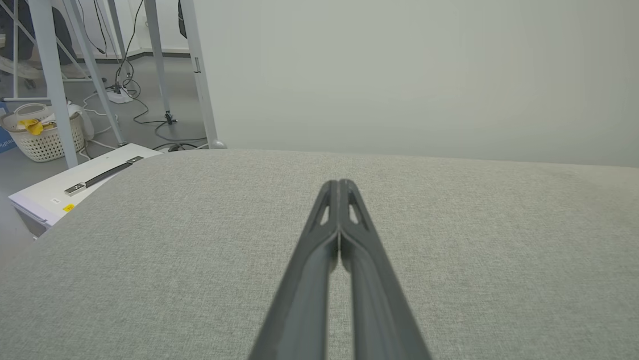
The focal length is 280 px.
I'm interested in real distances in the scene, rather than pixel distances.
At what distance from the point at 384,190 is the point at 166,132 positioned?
134.7 centimetres

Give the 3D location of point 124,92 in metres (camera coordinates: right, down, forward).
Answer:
(-1.228, -0.553, 1.734)

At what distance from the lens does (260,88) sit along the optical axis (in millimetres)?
541

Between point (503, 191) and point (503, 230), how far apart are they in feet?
0.29

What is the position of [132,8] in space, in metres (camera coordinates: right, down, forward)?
(-1.580, -1.448, 2.263)

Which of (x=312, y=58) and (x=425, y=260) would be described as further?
(x=312, y=58)

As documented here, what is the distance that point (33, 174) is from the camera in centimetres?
103.2

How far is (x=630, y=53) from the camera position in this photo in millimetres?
483

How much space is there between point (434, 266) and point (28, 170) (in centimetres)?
147.0

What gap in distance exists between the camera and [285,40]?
49.2 cm

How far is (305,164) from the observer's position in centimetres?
41.2

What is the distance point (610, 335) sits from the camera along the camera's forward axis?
203mm

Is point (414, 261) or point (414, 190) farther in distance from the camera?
point (414, 190)

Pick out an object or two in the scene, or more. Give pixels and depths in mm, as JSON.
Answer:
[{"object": "white lattice basket", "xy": [41, 139], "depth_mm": 1059}]

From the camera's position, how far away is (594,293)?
0.24 meters

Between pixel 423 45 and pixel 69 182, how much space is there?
883 millimetres

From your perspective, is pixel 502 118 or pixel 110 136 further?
pixel 110 136

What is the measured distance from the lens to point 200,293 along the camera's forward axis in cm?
23.6
